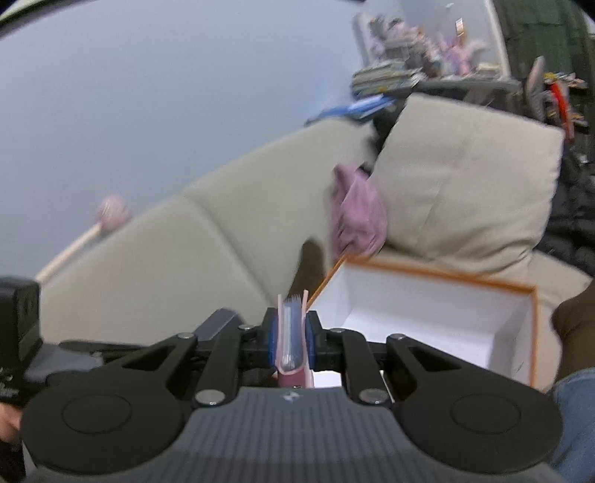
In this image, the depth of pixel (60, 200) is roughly 0.448 m.
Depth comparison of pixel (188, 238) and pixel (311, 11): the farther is pixel (311, 11).
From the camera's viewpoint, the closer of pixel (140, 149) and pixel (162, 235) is pixel (162, 235).
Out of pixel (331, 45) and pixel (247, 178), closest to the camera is pixel (247, 178).
